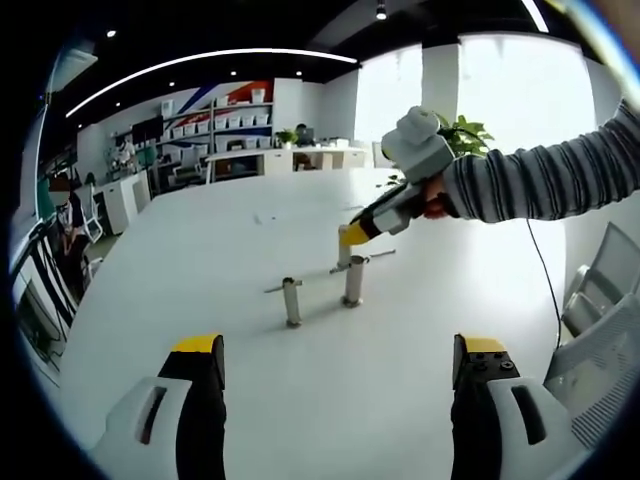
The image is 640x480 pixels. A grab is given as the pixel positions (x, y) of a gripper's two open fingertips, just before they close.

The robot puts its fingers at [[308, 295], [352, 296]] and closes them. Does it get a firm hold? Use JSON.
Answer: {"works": false, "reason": "finger_hits_object"}

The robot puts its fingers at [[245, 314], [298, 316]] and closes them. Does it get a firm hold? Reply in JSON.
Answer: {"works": false, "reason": "slips"}

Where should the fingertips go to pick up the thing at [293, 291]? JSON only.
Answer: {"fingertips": [[268, 302], [320, 303]]}

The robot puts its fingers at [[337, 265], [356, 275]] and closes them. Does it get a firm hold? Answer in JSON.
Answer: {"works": false, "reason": "finger_hits_object"}

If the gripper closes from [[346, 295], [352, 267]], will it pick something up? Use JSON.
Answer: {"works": true}

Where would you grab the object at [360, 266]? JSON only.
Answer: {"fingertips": [[336, 271], [372, 291]]}

